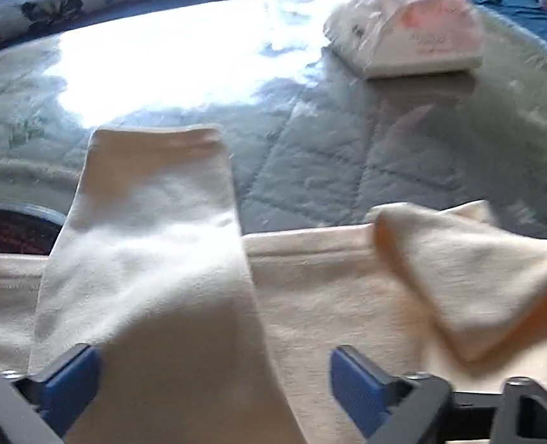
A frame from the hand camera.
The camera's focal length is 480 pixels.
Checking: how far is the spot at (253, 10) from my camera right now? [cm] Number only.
44.1

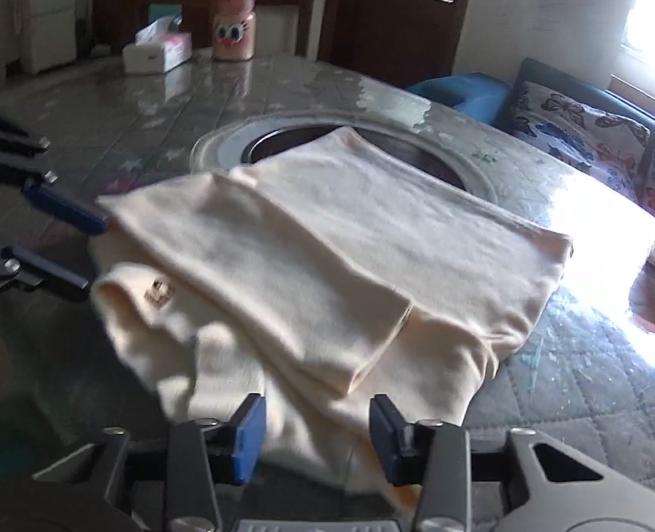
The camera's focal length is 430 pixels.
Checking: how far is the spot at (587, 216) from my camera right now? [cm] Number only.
44.8

